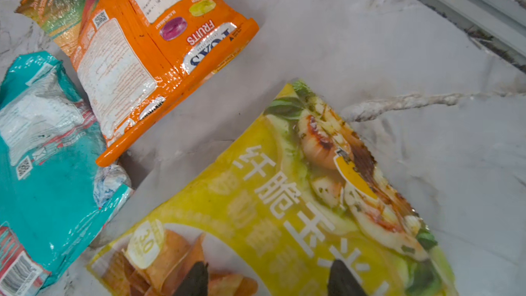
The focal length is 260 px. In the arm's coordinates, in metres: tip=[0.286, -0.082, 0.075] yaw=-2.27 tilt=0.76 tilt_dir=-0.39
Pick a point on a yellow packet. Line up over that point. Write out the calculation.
Yellow packet: pixel (285, 210)
Going straight down, the gripper lands at: (277, 268)
Error right in the picture: about 0.003 m
Error up in the picture: about 0.022 m
Picture right, in the arm's axes = (cos(yaw), sin(yaw)) = (cos(-2.27), sin(-2.27)) = (-0.644, -0.765)
Picture up, in the arm's axes = (-sin(yaw), cos(yaw)) = (0.765, -0.644)
Move = error right * picture right + error up * picture up = 0.003 * (-0.644, -0.765) + 0.022 * (0.765, -0.644) = (0.015, -0.016) m
Goal = tip + move = (0.286, -0.082) + (0.015, -0.016) = (0.301, -0.098) m
Distance to move = sqrt(0.015^2 + (-0.016)^2) = 0.022 m
Already lined up (within 0.02 m)? 0.022 >= 0.02, so no
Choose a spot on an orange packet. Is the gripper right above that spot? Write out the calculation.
Orange packet: pixel (137, 30)
Going straight down, the gripper lands at: (277, 268)
Error right in the picture: about -0.095 m
Error up in the picture: about 0.124 m
Picture right, in the arm's axes = (cos(yaw), sin(yaw)) = (cos(-2.27), sin(-2.27)) = (-0.644, -0.765)
Picture up, in the arm's axes = (-sin(yaw), cos(yaw)) = (0.765, -0.644)
Move = error right * picture right + error up * picture up = -0.095 * (-0.644, -0.765) + 0.124 * (0.765, -0.644) = (0.156, -0.007) m
Goal = tip + move = (0.286, -0.082) + (0.156, -0.007) = (0.442, -0.089) m
Distance to move = sqrt(0.156^2 + (-0.007)^2) = 0.156 m
Lined up (within 0.02 m)? 0.156 >= 0.02, so no
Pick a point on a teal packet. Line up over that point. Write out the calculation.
Teal packet: pixel (37, 186)
Going straight down, the gripper lands at: (277, 268)
Error right in the picture: about -0.172 m
Error up in the picture: about 0.033 m
Picture right, in the arm's axes = (cos(yaw), sin(yaw)) = (cos(-2.27), sin(-2.27)) = (-0.644, -0.765)
Picture up, in the arm's axes = (-sin(yaw), cos(yaw)) = (0.765, -0.644)
Move = error right * picture right + error up * picture up = -0.172 * (-0.644, -0.765) + 0.033 * (0.765, -0.644) = (0.136, 0.110) m
Goal = tip + move = (0.286, -0.082) + (0.136, 0.110) = (0.422, 0.028) m
Distance to move = sqrt(0.136^2 + 0.110^2) = 0.175 m
Already lined up (within 0.02 m)? 0.175 >= 0.02, so no
